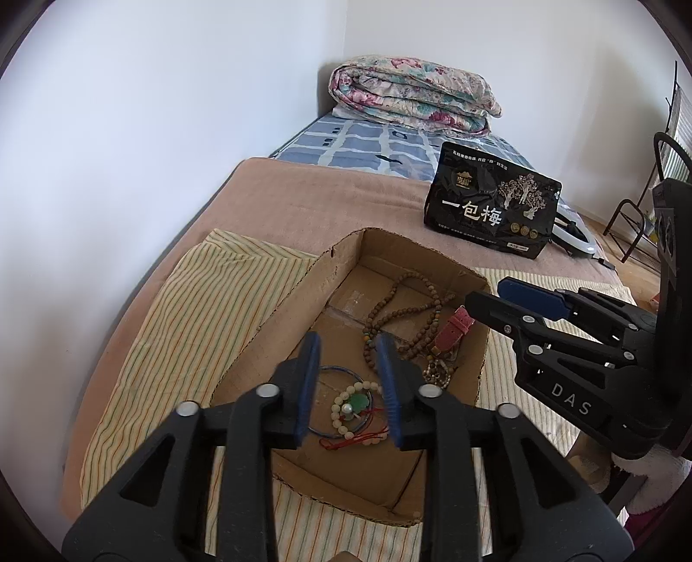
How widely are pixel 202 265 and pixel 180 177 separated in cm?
16.2

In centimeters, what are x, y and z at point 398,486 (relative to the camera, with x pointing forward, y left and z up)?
(16.8, -4.3, -17.9)

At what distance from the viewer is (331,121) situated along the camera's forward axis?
0.961 metres

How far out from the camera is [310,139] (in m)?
0.775

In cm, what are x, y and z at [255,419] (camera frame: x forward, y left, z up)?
(6.0, 2.4, -3.9)

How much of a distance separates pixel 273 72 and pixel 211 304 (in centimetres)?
60.1

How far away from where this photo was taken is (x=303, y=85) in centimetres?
75.3

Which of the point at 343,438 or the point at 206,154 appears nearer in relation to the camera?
the point at 343,438

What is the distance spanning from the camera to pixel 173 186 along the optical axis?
337 millimetres

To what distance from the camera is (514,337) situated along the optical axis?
0.116 meters

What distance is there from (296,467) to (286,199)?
41.2 cm

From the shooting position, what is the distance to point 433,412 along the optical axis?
6.6 cm

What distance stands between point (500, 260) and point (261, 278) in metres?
0.371

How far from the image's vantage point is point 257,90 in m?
0.487

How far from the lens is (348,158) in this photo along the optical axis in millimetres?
644

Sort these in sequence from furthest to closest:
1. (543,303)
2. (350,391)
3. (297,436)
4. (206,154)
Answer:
1. (206,154)
2. (350,391)
3. (543,303)
4. (297,436)

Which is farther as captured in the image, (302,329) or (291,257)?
(291,257)
